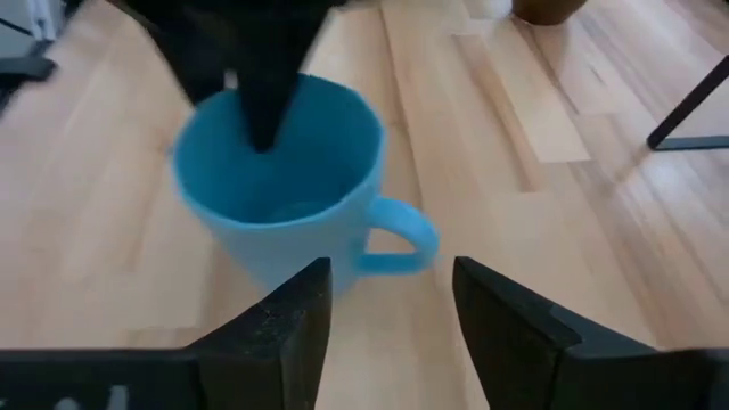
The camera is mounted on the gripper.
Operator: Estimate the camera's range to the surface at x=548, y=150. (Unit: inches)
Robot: 11 in.
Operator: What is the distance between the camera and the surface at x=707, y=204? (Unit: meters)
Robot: 0.25 m.
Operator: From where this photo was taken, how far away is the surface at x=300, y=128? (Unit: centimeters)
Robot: 18 cm.
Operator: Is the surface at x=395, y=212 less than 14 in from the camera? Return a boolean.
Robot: True
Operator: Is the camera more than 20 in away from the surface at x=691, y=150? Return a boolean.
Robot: False
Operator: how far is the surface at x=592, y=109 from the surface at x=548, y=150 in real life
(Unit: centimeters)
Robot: 7 cm.
